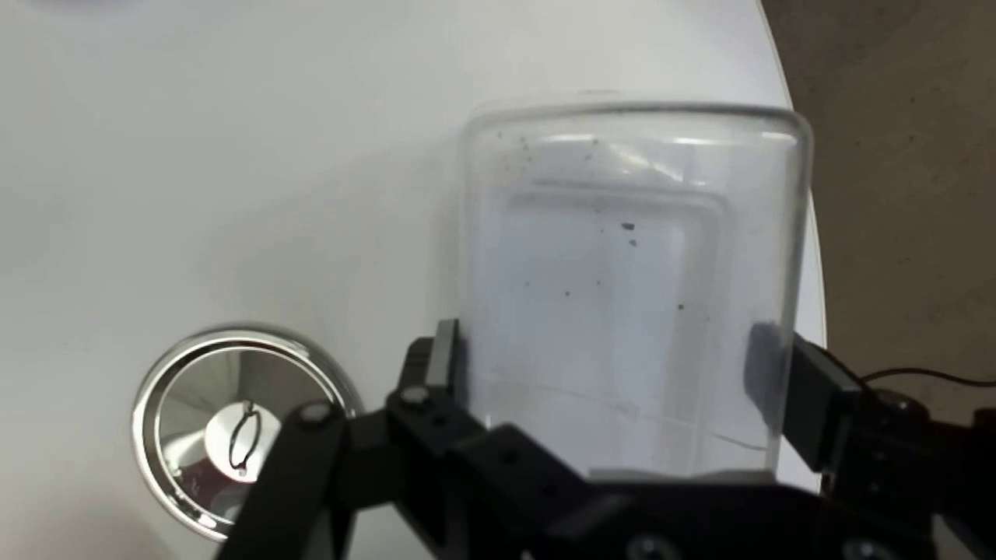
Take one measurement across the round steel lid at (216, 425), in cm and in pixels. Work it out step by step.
Real size ≈ 9.7 cm
Opposite edges: (150, 488), (305, 341)
Apparent size = sqrt((305 - 150)^2 + (488 - 341)^2) = 214 px
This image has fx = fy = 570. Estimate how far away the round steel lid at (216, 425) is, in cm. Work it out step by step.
Depth = focal length * real size / apparent size = 570 * 9.7 / 214 = 25.8 cm
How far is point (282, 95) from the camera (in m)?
0.223
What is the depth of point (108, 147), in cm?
22.8
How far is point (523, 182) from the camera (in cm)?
19.4
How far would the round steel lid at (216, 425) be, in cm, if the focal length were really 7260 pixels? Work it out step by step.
Depth = focal length * real size / apparent size = 7260 * 9.7 / 214 = 329.1 cm
